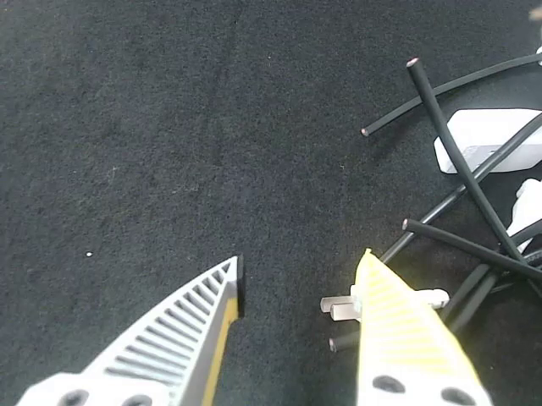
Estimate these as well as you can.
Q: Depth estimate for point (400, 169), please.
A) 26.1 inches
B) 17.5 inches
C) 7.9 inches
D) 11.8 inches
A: C
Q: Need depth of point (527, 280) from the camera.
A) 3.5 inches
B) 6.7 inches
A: B
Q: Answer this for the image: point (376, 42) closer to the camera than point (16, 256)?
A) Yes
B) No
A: B
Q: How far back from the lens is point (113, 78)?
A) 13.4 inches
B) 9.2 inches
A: B
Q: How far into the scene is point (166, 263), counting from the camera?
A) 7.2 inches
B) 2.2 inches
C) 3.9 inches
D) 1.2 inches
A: A
